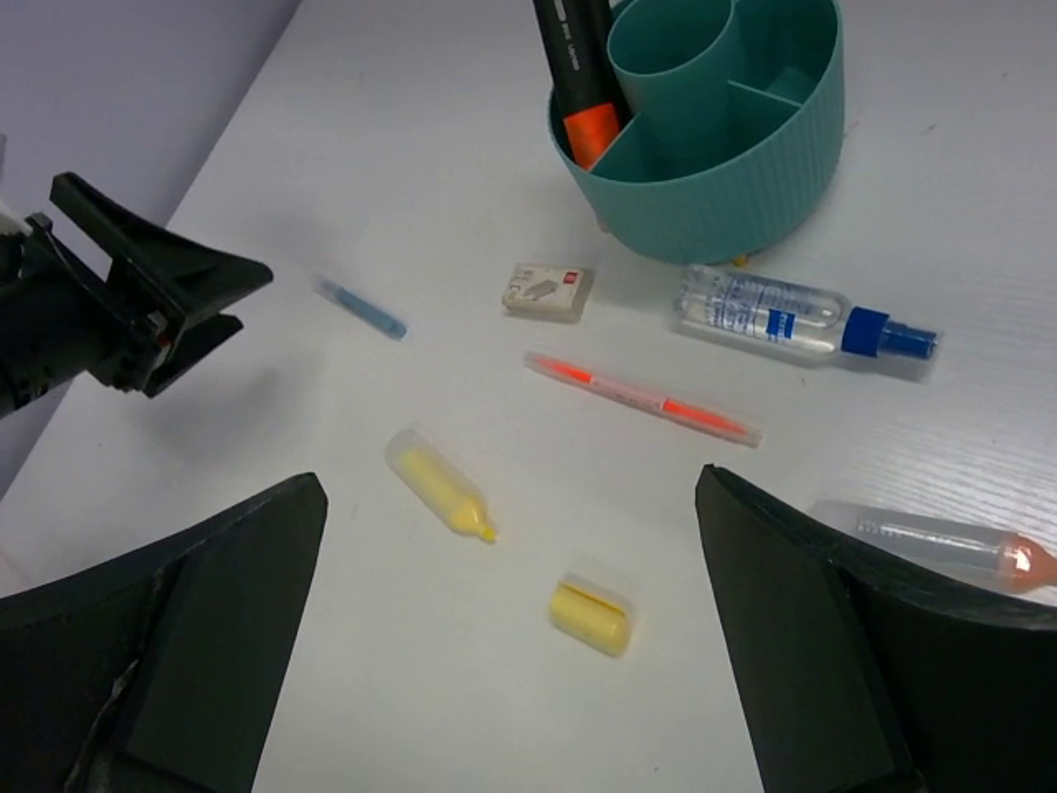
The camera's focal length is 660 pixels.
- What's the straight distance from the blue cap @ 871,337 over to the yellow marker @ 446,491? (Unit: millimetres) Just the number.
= 243
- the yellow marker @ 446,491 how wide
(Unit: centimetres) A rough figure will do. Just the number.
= 3
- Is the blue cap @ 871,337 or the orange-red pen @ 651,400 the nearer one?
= blue cap
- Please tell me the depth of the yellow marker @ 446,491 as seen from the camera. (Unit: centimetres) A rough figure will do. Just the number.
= 39
